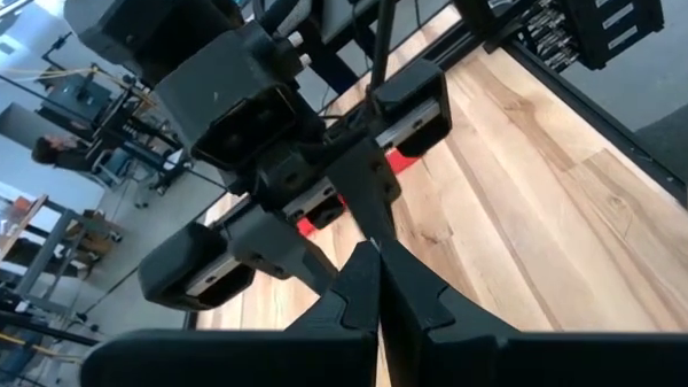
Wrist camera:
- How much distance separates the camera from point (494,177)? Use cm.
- approx. 44.8 centimeters
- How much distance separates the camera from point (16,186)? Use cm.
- approx. 403.6 centimeters
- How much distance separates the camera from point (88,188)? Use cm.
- approx. 461.0 centimeters
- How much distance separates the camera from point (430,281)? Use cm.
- approx. 7.5 centimeters
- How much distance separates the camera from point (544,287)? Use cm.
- approx. 34.6 centimeters
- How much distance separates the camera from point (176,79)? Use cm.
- approx. 15.9 centimeters
